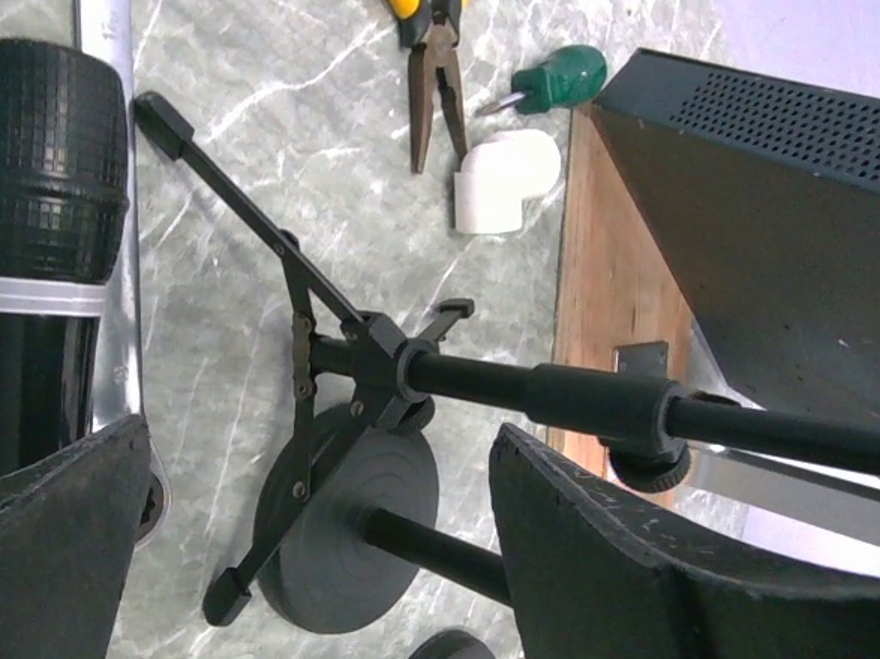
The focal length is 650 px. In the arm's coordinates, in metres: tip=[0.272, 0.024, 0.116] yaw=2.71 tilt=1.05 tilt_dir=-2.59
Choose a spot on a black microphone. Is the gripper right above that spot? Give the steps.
Black microphone: pixel (41, 158)
Going straight down, the gripper lands at: (126, 388)
Offset right in the image ≈ -0.039 m
Offset up in the image ≈ 0.066 m
Image right, in the arm's axes = (cos(yaw), sin(yaw)) = (cos(2.71), sin(2.71)) = (-0.908, 0.418)
Image up, in the arm's axes = (-sin(yaw), cos(yaw)) = (-0.418, -0.908)
Move = offset right × image right + offset up × image up = -0.039 × (-0.908, 0.418) + 0.066 × (-0.418, -0.908) = (0.008, -0.076) m
Goal = tip + move = (0.272, 0.024) + (0.008, -0.076) = (0.280, -0.052) m
Length of the move = √(0.008² + (-0.076)²) = 0.076 m
Lined up (within 0.02 m)? 0.076 ≥ 0.02, so no
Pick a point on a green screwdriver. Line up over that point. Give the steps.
Green screwdriver: pixel (561, 83)
Going straight down, the gripper lands at: (126, 388)
Offset right in the image ≈ 0.244 m
Offset up in the image ≈ 0.154 m
Image right, in the arm's axes = (cos(yaw), sin(yaw)) = (cos(2.71), sin(2.71)) = (-0.908, 0.418)
Image up, in the arm's axes = (-sin(yaw), cos(yaw)) = (-0.418, -0.908)
Move = offset right × image right + offset up × image up = 0.244 × (-0.908, 0.418) + 0.154 × (-0.418, -0.908) = (-0.286, -0.038) m
Goal = tip + move = (0.272, 0.024) + (-0.286, -0.038) = (-0.014, -0.014) m
Length of the move = √((-0.286)² + (-0.038)²) = 0.289 m
Lined up before the move (within 0.02 m)? 0.289 ≥ 0.02, so no
